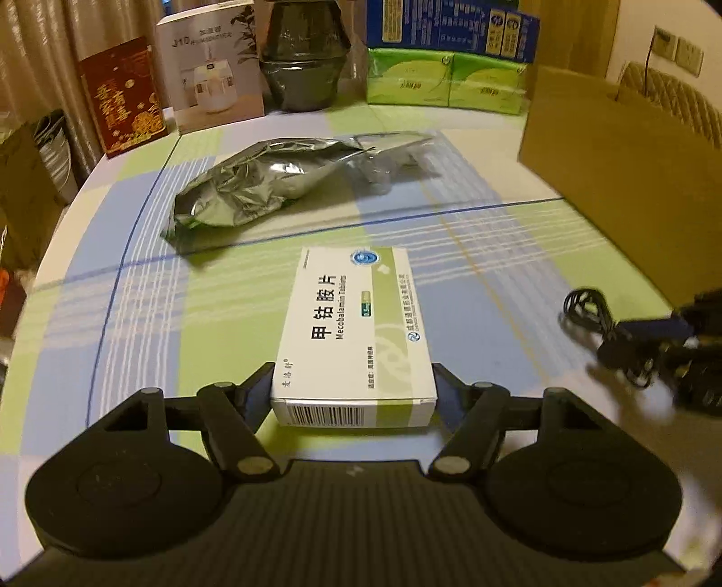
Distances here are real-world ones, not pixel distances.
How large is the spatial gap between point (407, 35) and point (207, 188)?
375 mm

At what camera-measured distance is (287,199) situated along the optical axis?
28.1cm

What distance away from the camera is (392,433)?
0.16 metres

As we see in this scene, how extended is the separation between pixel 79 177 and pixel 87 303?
55.53 inches

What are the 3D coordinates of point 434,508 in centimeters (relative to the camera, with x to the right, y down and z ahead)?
(1.4, 3.9, 4.9)

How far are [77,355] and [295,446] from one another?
0.18 metres

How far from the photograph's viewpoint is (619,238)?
255mm

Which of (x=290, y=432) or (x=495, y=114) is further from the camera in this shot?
(x=495, y=114)

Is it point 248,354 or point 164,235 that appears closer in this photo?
point 248,354

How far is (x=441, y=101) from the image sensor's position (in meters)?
0.46

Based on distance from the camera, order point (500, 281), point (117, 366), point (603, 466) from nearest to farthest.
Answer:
point (603, 466)
point (117, 366)
point (500, 281)

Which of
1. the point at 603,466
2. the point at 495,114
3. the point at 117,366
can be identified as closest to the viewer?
the point at 603,466

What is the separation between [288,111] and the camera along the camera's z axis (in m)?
0.44

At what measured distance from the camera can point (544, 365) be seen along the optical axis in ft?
0.61

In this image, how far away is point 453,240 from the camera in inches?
10.36

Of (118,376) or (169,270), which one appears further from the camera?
(169,270)

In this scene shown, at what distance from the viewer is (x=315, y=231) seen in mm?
270

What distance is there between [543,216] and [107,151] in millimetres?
574

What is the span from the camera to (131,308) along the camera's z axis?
216 millimetres

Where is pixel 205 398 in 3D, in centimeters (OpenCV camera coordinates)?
(-4.4, 3.3, 9.0)

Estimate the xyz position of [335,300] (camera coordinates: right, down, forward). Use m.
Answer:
(-0.009, 0.006, 0.164)

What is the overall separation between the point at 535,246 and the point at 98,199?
47.7 cm

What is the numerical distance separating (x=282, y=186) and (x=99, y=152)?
143.7 cm
